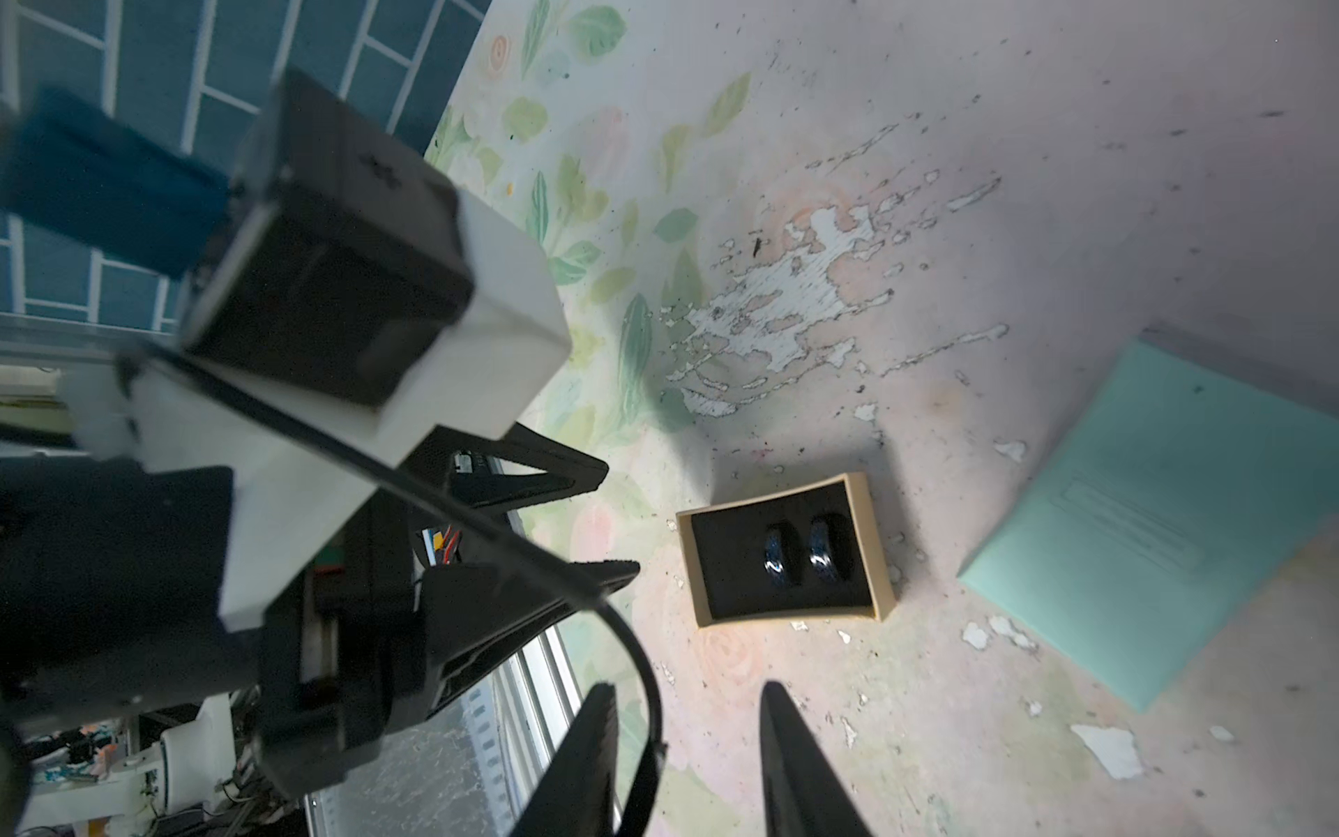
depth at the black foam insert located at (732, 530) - 201 mm
